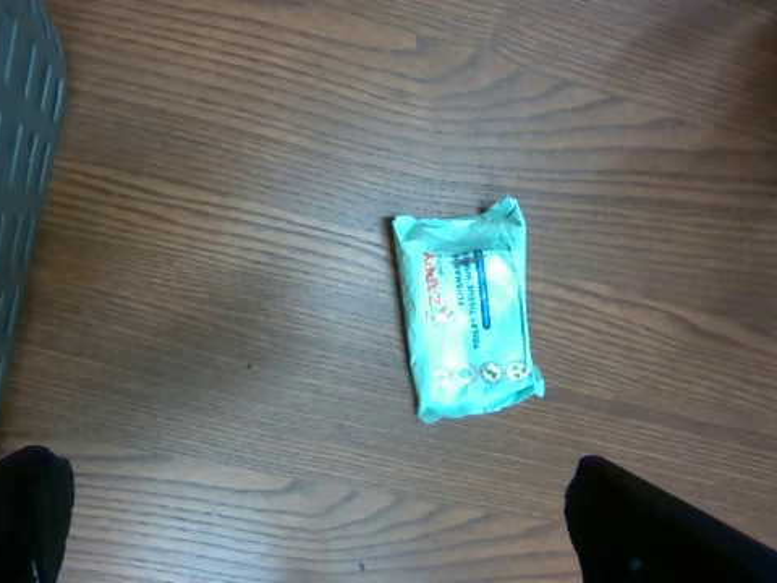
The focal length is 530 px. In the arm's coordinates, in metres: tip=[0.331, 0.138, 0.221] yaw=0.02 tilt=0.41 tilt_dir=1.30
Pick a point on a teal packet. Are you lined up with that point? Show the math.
Teal packet: pixel (462, 253)
Going straight down, the gripper lands at: (269, 323)
Gap right in the image ≈ 0.112 m
Gap up in the image ≈ 0.044 m
Image right, in the arm's axes = (cos(yaw), sin(yaw)) = (cos(0.02), sin(0.02)) = (1.000, 0.020)
Image up, in the arm's axes = (-sin(yaw), cos(yaw)) = (-0.020, 1.000)
Move = gap right · image right + gap up · image up = 0.112 · (1.000, 0.020) + 0.044 · (-0.020, 1.000) = (0.111, 0.046) m
New position = tip + move = (0.331, 0.138) + (0.111, 0.046) = (0.442, 0.184) m
Distance to move = √(0.111² + 0.046²) = 0.120 m
Lined up (within 0.02 m)? 0.120 ≥ 0.02, so no
